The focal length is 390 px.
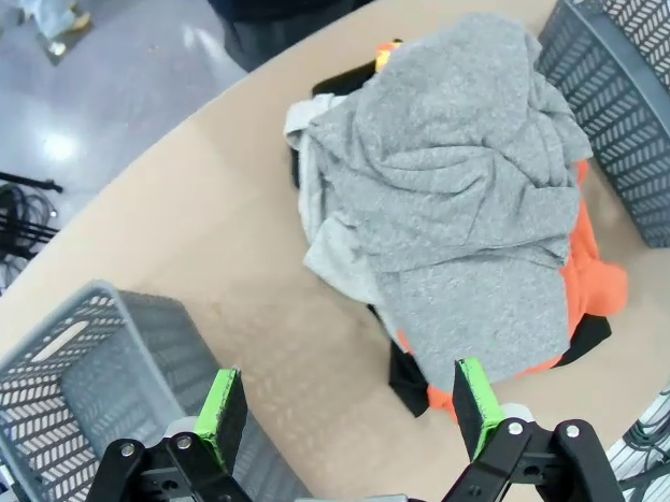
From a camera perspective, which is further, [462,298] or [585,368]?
[585,368]

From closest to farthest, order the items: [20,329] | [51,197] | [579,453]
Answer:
[579,453], [20,329], [51,197]

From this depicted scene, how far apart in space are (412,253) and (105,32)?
1909 millimetres

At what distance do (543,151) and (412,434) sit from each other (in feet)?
0.922

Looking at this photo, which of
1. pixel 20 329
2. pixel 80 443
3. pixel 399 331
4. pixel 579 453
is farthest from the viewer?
pixel 20 329

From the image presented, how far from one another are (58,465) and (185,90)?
54.36 inches

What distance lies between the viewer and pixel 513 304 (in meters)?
0.249

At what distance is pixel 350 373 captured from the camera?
357mm

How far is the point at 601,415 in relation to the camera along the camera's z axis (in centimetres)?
34.0

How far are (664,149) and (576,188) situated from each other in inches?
5.41

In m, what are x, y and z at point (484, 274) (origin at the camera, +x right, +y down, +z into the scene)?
(0.101, 0.016, 0.250)

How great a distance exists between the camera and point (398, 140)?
240 mm

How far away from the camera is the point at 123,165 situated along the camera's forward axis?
132.0 centimetres

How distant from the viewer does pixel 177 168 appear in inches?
15.13

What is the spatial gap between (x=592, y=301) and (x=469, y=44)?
23.4cm

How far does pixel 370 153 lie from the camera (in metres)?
0.237

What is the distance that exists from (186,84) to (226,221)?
1240 mm

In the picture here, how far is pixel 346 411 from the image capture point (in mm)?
353

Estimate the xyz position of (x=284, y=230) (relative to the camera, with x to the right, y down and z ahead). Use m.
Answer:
(-0.049, -0.020, 0.373)

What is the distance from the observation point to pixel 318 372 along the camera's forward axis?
0.358 m

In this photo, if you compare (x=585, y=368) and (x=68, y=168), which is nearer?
(x=585, y=368)

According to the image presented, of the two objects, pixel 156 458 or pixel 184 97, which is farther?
pixel 184 97

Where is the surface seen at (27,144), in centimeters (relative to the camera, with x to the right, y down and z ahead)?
(-142.7, -49.7, 136.0)
